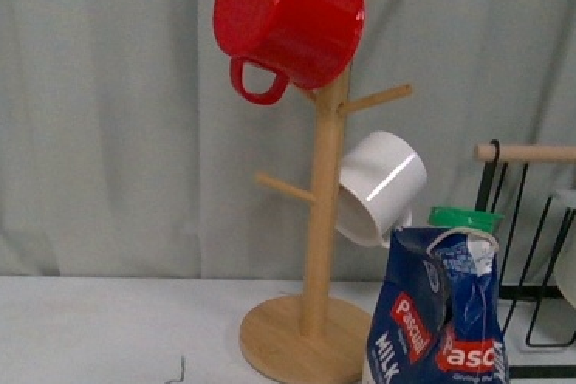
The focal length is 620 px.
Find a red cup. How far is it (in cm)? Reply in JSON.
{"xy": [287, 16], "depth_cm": 34.9}
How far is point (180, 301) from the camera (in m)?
0.599
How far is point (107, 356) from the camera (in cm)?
52.3
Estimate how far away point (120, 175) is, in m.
0.550
